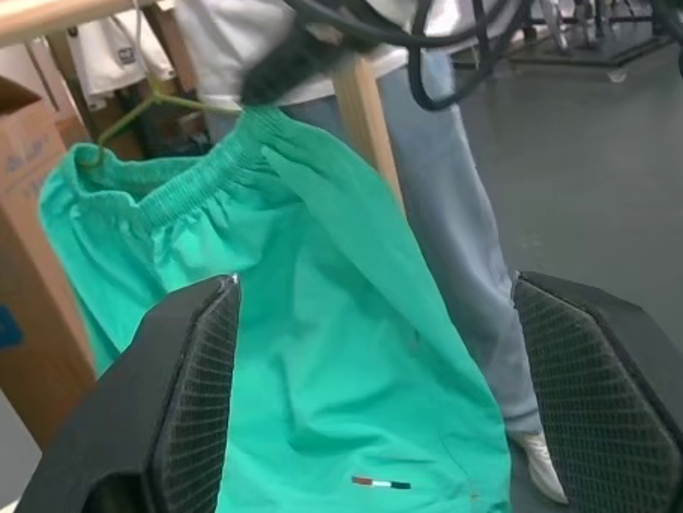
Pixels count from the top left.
As far as I can tell, the teal-green cloth shorts at x=299, y=372 are 15 in from the camera.
The camera sees pixel x=185, y=221 at a depth of 15 in.
Of pixel x=406, y=428 and pixel x=557, y=350, the more remote from the camera is pixel x=406, y=428.
Along the camera's viewing axis, the small striped label at x=379, y=483 is 15 in out.
The camera sees pixel x=380, y=483 at a depth of 15 in.
